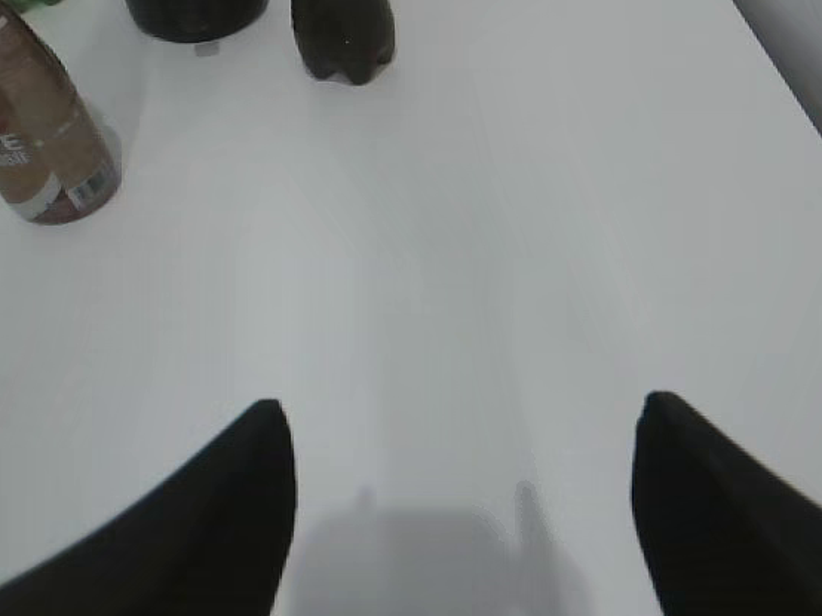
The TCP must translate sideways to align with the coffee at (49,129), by 18 cm left.
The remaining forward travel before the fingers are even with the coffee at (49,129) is 24 cm.
